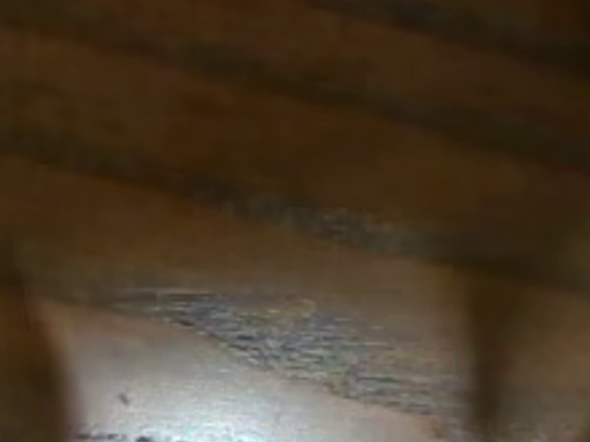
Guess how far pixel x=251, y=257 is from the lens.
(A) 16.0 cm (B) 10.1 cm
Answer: B
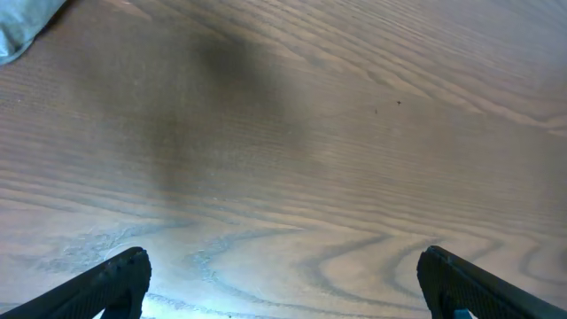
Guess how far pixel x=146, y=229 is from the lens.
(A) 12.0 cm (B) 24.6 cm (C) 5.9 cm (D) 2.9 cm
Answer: B
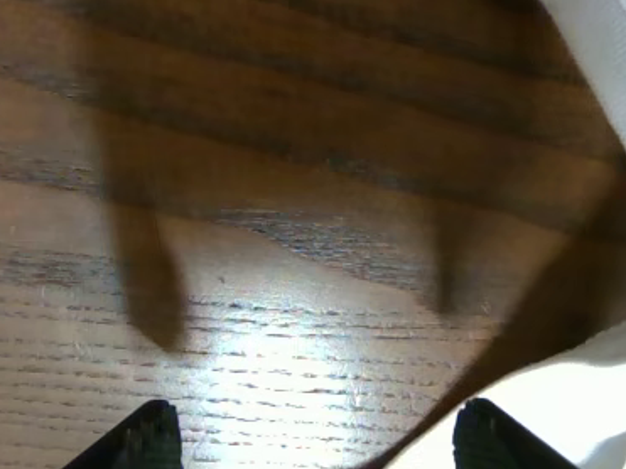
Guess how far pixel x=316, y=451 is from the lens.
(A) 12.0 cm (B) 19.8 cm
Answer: A
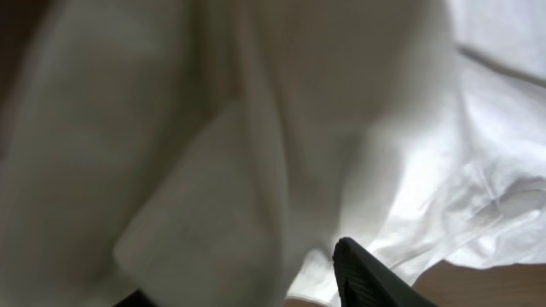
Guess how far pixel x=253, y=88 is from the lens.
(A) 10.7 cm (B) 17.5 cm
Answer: A
